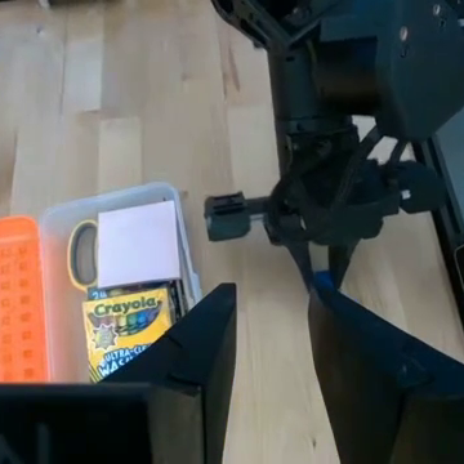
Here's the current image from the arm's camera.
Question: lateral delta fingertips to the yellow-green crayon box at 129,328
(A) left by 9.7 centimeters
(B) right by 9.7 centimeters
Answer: A

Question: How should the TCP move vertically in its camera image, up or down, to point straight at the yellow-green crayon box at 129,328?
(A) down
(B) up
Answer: A

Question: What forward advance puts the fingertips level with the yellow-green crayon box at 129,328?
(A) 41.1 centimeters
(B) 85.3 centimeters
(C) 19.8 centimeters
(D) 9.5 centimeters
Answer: C

